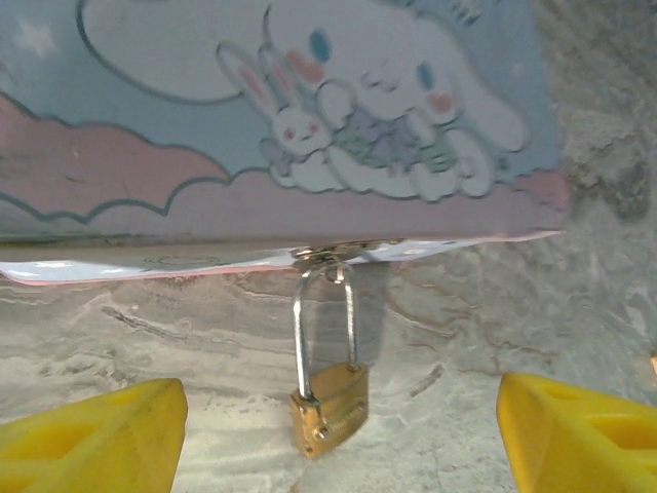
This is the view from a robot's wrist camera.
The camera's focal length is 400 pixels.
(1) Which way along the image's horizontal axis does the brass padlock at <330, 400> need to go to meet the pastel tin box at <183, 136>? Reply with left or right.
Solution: Left
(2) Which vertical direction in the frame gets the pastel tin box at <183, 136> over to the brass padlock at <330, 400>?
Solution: Down
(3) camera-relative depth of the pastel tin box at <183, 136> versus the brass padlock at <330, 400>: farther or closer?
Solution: Closer
